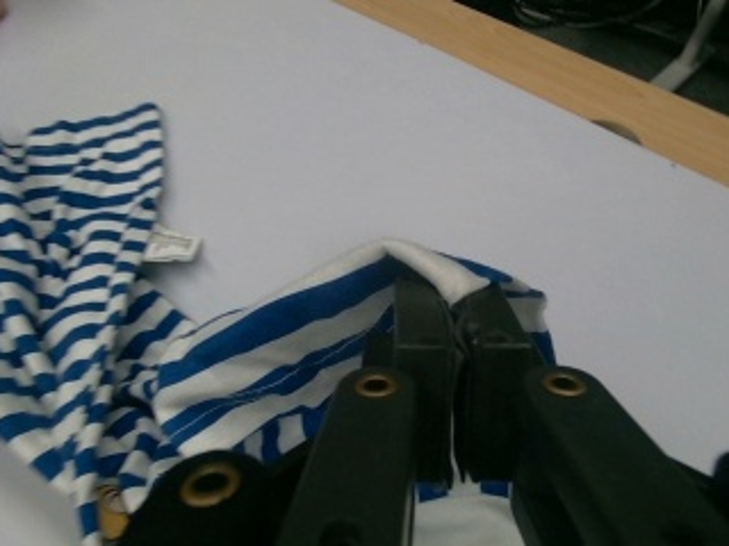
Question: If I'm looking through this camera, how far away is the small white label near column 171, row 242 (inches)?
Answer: Looks like 11 inches.

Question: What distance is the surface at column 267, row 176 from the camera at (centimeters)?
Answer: 30 centimeters.

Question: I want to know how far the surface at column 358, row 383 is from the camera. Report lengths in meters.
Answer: Somewhere near 0.07 meters.

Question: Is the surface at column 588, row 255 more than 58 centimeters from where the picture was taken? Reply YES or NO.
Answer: NO

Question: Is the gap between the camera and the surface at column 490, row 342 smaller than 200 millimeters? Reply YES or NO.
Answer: YES

